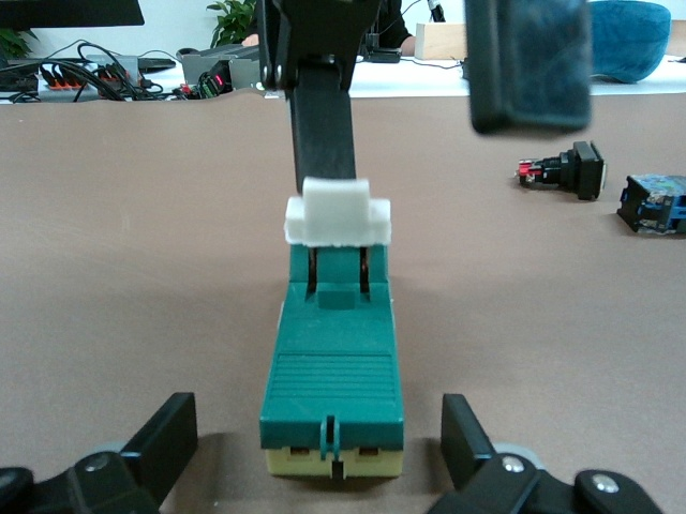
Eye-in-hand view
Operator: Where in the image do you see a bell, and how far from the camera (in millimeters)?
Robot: no bell in view
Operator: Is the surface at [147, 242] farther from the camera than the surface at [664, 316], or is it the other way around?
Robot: surface at [147, 242]
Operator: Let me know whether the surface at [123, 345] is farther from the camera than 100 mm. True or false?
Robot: true
